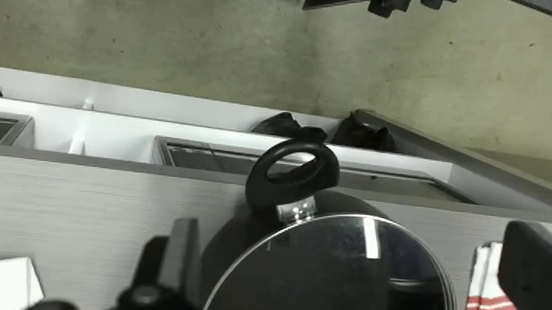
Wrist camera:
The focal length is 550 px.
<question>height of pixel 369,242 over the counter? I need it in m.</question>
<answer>0.093</answer>
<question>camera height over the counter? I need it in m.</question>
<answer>0.556</answer>
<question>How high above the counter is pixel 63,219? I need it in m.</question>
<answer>0.000</answer>
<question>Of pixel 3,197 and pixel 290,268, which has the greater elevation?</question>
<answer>pixel 290,268</answer>
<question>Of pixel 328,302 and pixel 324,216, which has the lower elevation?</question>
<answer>pixel 328,302</answer>
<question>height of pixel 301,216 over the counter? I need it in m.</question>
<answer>0.092</answer>
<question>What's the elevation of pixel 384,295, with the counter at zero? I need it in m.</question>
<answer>0.079</answer>
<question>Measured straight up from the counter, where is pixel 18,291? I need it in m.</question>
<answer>0.041</answer>
